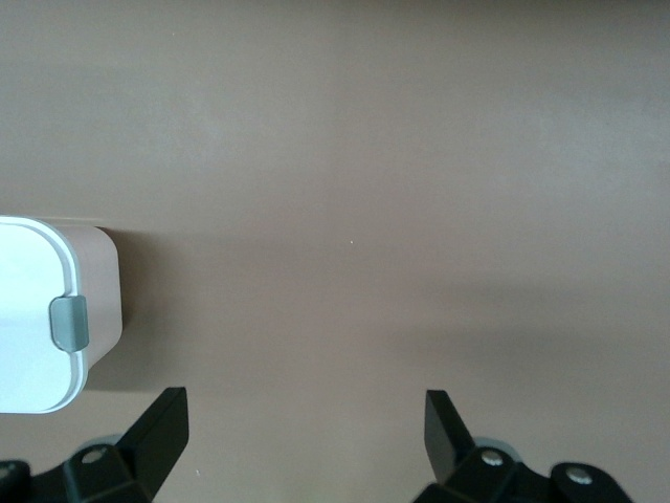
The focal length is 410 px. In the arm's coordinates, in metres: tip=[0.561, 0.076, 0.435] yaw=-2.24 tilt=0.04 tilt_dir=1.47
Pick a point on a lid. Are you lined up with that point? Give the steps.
Lid: at (43, 306)
Where the gripper would land: (337, 253)
Gap right in the picture ≈ -0.330 m
Gap up in the picture ≈ -0.036 m
Picture right, in the arm's axes = (cos(yaw), sin(yaw)) = (cos(-2.24), sin(-2.24)) = (-0.620, -0.784)
Picture up, in the arm's axes = (-sin(yaw), cos(yaw)) = (0.784, -0.620)
Move = gap right × picture right + gap up × picture up = -0.330 × (-0.620, -0.784) + (-0.036) × (0.784, -0.620) = (0.176, 0.281) m
Goal = tip + move = (0.561, 0.076) + (0.176, 0.281) = (0.737, 0.357) m
Distance to move = √(0.176² + 0.281²) = 0.332 m
Lined up (within 0.02 m)? 0.332 ≥ 0.02, so no
